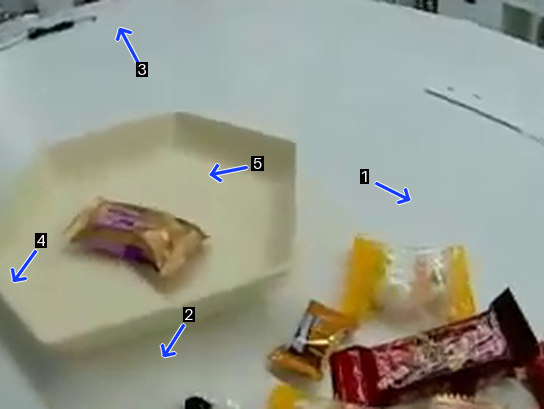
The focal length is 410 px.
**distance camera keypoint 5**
around 29.6 cm

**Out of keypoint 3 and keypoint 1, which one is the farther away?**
keypoint 3

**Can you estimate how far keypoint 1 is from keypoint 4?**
around 26.6 cm

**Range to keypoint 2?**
around 17.9 cm

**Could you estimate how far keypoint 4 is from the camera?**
around 20.7 cm

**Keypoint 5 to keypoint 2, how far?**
around 15.0 cm

